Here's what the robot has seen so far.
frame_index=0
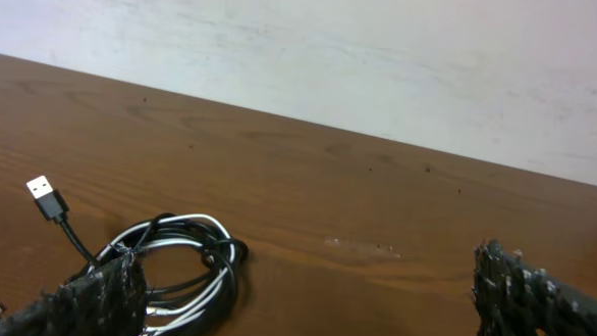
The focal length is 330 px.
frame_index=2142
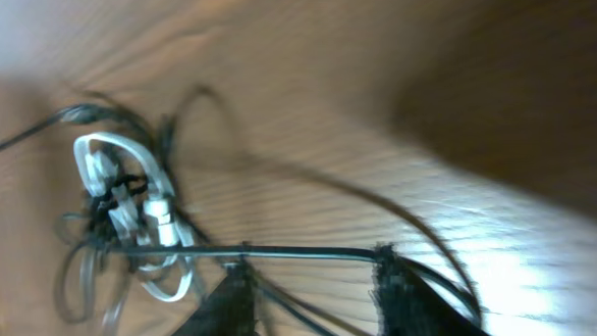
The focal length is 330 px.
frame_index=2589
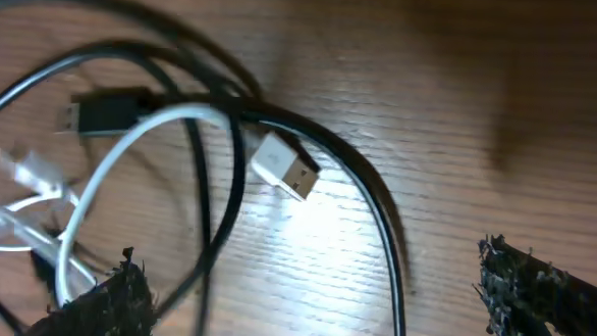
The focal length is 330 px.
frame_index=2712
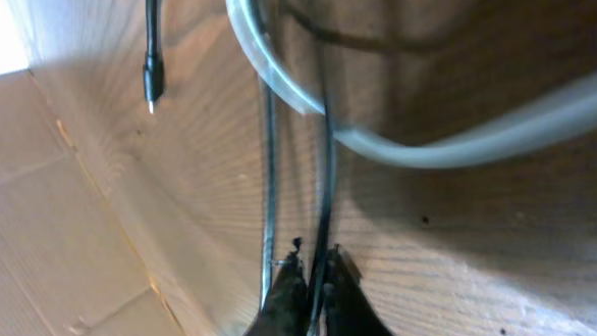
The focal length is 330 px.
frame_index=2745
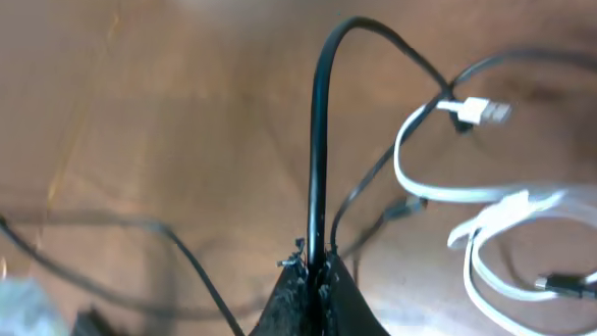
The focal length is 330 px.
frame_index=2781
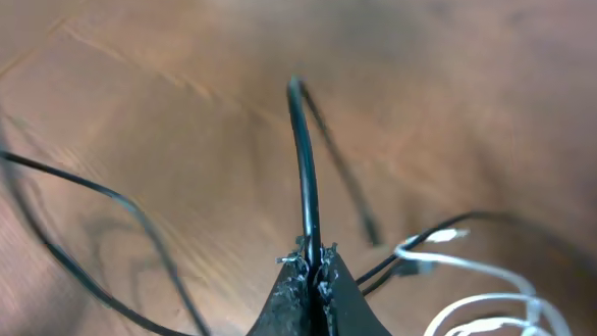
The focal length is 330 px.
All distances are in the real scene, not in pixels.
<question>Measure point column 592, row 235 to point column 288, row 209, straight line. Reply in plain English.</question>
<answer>Just about 258 mm.</answer>
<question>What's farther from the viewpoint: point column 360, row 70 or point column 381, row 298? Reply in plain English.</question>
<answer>The farther one is point column 360, row 70.</answer>
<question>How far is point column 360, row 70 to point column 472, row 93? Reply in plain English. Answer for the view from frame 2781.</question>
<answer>roughly 130 mm</answer>
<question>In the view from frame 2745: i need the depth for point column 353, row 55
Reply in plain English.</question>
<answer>The camera is 363 mm from point column 353, row 55.</answer>
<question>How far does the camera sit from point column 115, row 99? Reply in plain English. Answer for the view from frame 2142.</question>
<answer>275 mm, roughly.</answer>
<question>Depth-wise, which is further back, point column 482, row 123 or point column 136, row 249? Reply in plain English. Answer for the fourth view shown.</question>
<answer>Point column 136, row 249 lies farther out.</answer>
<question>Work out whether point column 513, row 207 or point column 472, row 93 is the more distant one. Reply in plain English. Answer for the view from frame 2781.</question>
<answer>I think point column 472, row 93.</answer>
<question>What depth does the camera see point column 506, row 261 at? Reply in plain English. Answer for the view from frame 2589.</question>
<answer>About 82 mm from the camera.</answer>
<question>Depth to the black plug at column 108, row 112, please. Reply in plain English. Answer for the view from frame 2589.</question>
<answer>It's about 134 mm away.</answer>
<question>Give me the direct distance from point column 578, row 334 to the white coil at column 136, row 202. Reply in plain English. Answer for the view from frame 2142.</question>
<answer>Roughly 274 mm.</answer>
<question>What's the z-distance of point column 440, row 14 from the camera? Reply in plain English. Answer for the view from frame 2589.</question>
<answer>99 mm or so.</answer>
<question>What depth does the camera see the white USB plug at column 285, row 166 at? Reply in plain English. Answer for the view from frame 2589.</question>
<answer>The depth is 129 mm.</answer>
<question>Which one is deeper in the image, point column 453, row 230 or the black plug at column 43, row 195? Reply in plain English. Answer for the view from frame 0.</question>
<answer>The more distant is point column 453, row 230.</answer>
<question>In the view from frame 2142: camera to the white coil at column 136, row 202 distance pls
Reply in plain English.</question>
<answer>265 mm from the camera.</answer>
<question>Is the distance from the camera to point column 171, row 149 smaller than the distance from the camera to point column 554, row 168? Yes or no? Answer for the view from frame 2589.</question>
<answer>No.</answer>
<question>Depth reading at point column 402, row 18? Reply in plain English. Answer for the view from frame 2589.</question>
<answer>The depth is 102 mm.</answer>
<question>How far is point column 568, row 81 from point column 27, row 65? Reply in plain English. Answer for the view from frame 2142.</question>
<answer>approx 506 mm</answer>
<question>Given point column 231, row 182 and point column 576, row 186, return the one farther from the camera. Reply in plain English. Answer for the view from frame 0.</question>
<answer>Point column 576, row 186 is deeper.</answer>
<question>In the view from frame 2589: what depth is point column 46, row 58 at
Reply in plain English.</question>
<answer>It's about 135 mm away.</answer>
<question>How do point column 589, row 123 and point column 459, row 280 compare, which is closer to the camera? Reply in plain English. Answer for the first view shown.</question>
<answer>That's point column 459, row 280.</answer>
